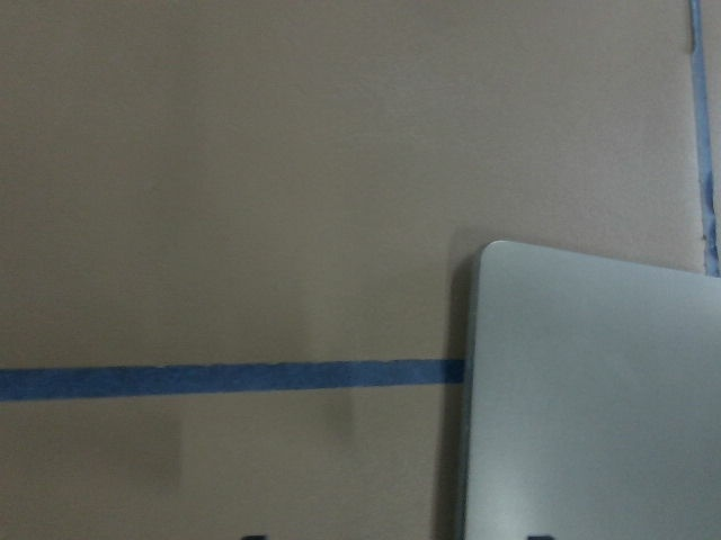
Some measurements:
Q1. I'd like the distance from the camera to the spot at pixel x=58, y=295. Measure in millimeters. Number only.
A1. 167

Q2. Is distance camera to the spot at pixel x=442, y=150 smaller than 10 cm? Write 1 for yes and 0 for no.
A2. 0

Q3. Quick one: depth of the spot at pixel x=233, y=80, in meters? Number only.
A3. 0.191

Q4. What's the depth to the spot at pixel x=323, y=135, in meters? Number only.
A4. 0.201

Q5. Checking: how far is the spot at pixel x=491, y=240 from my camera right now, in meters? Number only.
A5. 0.223

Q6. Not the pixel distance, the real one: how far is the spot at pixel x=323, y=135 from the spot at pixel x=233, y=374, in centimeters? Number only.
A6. 9.5

